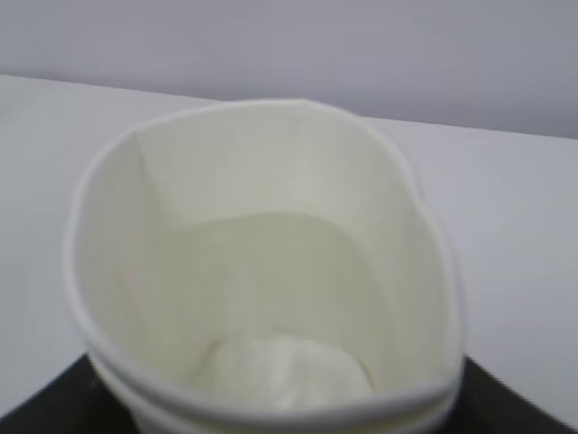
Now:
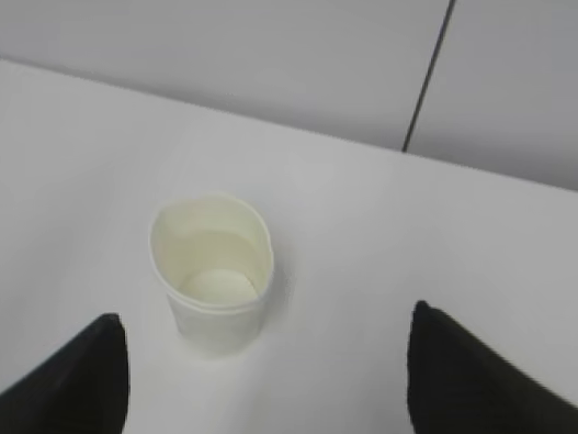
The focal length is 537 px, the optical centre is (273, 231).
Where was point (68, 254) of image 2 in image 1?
out of view
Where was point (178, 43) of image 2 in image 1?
[217, 10]
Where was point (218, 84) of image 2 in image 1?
[279, 71]
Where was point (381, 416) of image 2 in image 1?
out of view
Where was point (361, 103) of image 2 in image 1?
[521, 66]
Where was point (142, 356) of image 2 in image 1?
out of view
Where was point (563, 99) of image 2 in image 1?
out of view
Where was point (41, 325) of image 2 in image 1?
out of view
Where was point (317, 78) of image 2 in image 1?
[441, 29]
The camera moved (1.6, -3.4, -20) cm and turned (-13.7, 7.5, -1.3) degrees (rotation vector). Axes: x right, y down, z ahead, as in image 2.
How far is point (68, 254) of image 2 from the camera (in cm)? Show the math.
In image 1: out of view, so can't triangulate
Depth ≈ 38.5 cm
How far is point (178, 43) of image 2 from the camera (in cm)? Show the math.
In image 1: (217, 10)
Lens distortion: small
With the camera's turn undone = (217, 10) rotated by (13.7, -7.5, 1.3) degrees = (138, -171)
Shift in y = -171 - 43 = -214 px
Pixels from centre = -171 - 231 = -402 px
Depth = (focal length × move down - pixels from centre × move ahead) / shift = (537 × (-3.4) - (-402) × (-20)) / (-214) = (-1825.8 - 8040) / (-214) = -9865.8 / (-214) = 46.1 cm
